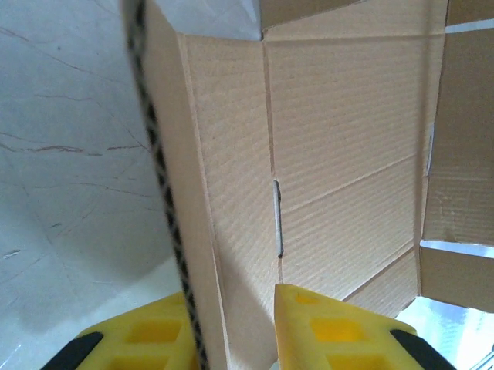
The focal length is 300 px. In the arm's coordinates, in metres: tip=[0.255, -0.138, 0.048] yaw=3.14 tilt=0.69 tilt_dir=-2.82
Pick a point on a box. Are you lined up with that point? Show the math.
Box: at (326, 108)
Going straight down, the gripper lands at: (195, 262)
Error right in the image ≈ 0.068 m
Error up in the image ≈ 0.056 m
Image right, in the arm's axes = (cos(yaw), sin(yaw)) = (cos(3.14), sin(3.14)) = (-1.000, 0.002)
Image up, in the arm's axes = (-sin(yaw), cos(yaw)) = (-0.002, -1.000)
Move = error right × image right + error up × image up = 0.068 × (-1.000, 0.002) + 0.056 × (-0.002, -1.000) = (-0.068, -0.056) m
Goal = tip + move = (0.255, -0.138) + (-0.068, -0.056) = (0.187, -0.194) m
Length of the move = √((-0.068)² + (-0.056)²) = 0.088 m
Lined up (within 0.02 m)? 0.088 ≥ 0.02, so no
